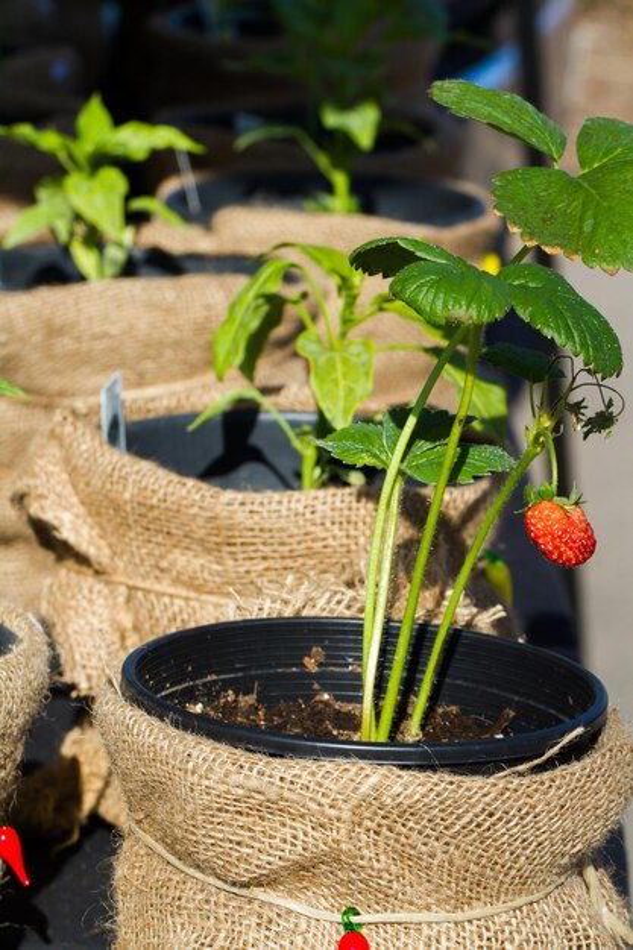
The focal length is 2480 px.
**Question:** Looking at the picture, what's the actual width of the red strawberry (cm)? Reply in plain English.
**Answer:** Just about 2.7 cm.

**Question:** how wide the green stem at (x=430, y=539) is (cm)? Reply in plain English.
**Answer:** 0.4 cm wide.

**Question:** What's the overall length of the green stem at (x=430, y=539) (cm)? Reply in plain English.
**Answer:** About 15.4 cm, I think.

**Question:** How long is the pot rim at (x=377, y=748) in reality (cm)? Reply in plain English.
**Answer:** My estimate is 16.5 cm.

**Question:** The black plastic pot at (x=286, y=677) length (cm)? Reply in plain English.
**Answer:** Approximately 18.5 cm.

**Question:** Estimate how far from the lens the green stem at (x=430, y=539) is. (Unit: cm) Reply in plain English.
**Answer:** The depth is 88.3 cm.

